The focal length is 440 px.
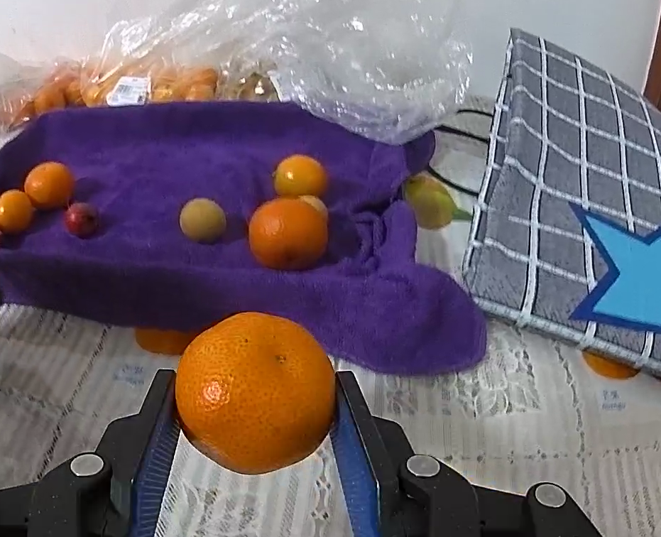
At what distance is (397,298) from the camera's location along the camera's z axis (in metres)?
0.191

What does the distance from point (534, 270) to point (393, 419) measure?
116 mm

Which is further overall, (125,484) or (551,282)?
(551,282)

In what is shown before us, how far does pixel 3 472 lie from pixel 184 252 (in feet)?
0.530

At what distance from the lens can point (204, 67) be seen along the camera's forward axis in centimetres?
41.8

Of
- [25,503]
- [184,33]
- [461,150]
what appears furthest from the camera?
[184,33]

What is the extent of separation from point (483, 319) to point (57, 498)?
19.8cm

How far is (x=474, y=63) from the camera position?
47.1 cm

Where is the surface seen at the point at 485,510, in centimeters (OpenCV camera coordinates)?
(3.2, 4.6, 7.2)

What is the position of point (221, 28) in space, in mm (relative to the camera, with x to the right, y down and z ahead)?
(-108, -259, 409)

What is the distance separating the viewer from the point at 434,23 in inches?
11.40

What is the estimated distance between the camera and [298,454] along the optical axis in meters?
0.098

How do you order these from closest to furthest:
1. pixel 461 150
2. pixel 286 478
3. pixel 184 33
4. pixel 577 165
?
pixel 286 478
pixel 577 165
pixel 461 150
pixel 184 33

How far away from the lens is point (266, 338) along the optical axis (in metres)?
0.106

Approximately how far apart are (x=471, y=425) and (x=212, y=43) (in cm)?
42.9

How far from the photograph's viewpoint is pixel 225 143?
1.144 ft

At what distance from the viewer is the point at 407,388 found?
19.8 centimetres

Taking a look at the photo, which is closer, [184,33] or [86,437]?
[86,437]

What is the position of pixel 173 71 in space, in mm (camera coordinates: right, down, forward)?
(-158, -209, 407)

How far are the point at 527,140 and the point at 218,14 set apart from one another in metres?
0.337

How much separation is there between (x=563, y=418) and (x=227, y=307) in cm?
17.4

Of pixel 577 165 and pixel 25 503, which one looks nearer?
pixel 25 503

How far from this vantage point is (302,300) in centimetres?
19.7
